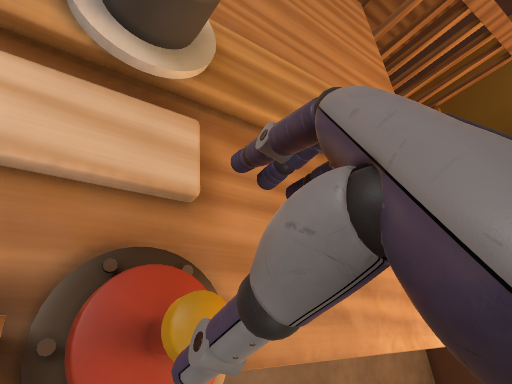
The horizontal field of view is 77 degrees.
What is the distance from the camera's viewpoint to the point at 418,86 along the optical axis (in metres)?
1.39

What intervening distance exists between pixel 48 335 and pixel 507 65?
221.6 cm

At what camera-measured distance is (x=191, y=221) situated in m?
0.37

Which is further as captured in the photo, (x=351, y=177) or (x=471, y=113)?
(x=471, y=113)

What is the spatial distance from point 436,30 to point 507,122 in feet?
2.72

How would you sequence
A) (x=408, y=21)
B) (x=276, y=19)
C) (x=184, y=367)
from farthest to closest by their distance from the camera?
(x=408, y=21), (x=276, y=19), (x=184, y=367)

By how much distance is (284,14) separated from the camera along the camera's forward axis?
29.40 inches

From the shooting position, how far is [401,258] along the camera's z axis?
0.07 m

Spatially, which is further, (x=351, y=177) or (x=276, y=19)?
(x=276, y=19)

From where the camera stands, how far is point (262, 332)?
10.4cm

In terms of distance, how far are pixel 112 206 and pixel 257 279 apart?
267mm

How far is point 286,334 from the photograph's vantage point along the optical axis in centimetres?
10.6

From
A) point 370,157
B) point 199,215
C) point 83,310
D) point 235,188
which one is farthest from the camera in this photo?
point 235,188

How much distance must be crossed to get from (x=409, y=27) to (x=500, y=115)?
0.92 meters

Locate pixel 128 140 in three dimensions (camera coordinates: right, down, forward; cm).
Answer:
(-13.2, -5.3, 33.5)

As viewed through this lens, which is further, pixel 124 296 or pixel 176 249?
pixel 176 249

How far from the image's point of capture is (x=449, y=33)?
2.07 m

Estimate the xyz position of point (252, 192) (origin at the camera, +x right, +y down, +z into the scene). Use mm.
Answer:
(-5, 1, 446)

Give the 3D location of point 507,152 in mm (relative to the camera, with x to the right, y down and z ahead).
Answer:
(49, -8, 63)

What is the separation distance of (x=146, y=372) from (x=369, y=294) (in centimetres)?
36.9

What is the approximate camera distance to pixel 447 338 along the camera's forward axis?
0.06 metres

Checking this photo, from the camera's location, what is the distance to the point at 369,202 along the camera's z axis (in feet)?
0.26

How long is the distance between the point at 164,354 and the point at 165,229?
141 mm
